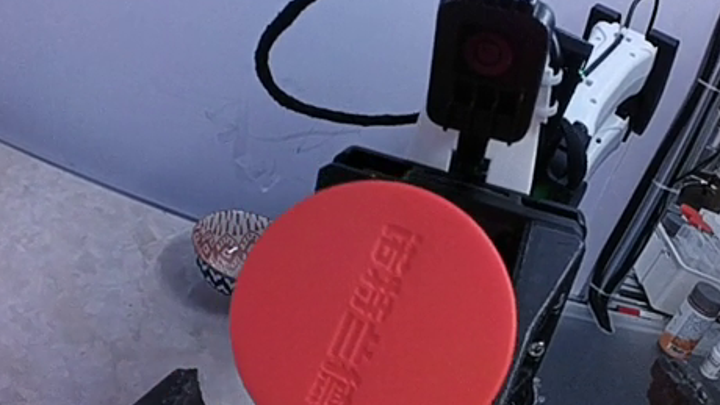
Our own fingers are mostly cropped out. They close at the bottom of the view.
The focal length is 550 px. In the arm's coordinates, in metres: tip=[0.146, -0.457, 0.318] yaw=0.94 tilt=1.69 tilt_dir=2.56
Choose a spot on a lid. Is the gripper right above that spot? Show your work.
Lid: at (376, 307)
Where the gripper would land: (428, 400)
Error right in the picture ≈ -0.015 m
Error up in the picture ≈ 0.002 m
Picture right, in the arm's axes = (cos(yaw), sin(yaw)) = (cos(0.94), sin(0.94)) = (0.590, 0.808)
Picture up, in the arm's axes = (-sin(yaw), cos(yaw)) = (-0.808, 0.590)
Move = error right × picture right + error up × picture up = -0.015 × (0.590, 0.808) + 0.002 × (-0.808, 0.590) = (-0.010, -0.011) m
New position = tip + move = (0.146, -0.457) + (-0.010, -0.011) = (0.136, -0.468) m
Length of the move = √((-0.010)² + (-0.011)²) = 0.015 m
Lined up (within 0.02 m)? 0.015 < 0.02, so yes
